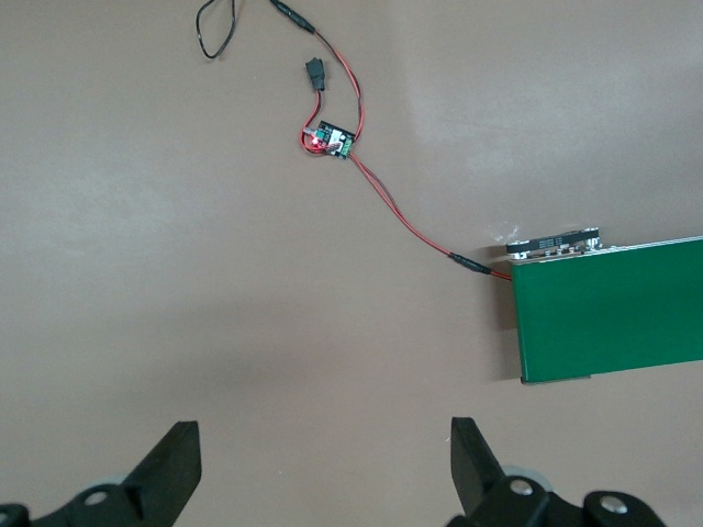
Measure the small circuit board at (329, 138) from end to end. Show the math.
Real size ≈ 4.9 cm
Opposite edges: (314, 132), (350, 147)
Size in the image = √((350 − 314)² + (147 − 132)²) = 39 px
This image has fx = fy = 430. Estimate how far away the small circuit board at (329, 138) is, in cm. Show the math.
Depth = focal length × real size ÷ size in the image = 430 × 4.9 ÷ 39 = 54.0 cm
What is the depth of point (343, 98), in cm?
54.9
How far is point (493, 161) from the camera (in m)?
0.554
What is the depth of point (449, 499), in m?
0.622
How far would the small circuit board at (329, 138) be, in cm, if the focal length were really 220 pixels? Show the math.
Depth = focal length × real size ÷ size in the image = 220 × 4.9 ÷ 39 = 27.6 cm
